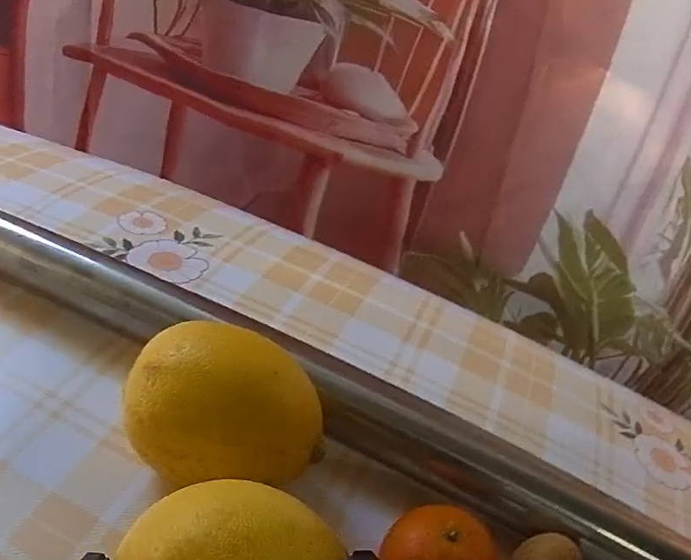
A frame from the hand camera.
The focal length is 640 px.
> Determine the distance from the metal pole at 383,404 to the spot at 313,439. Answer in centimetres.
~3.8cm
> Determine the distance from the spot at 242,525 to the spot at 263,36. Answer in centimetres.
~59.3cm
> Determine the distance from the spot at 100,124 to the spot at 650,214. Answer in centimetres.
~62.4cm
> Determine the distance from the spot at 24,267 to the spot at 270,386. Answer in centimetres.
~13.8cm
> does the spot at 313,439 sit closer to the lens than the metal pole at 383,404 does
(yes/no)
yes
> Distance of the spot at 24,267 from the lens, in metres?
Roughly 0.254m.
